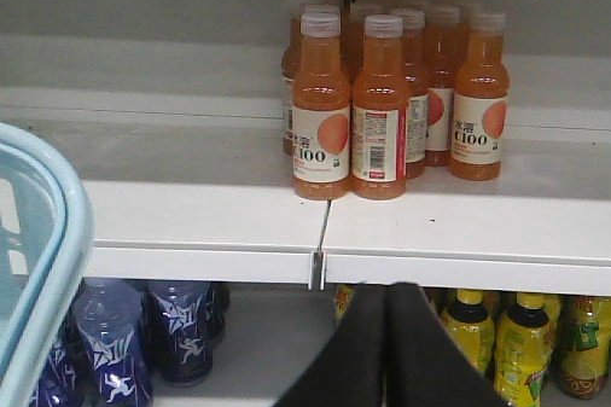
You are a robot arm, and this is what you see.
Question: The gripper tips — how far from the light blue basket? Report lengths in centimetres. No need to be exact.
Answer: 21 centimetres

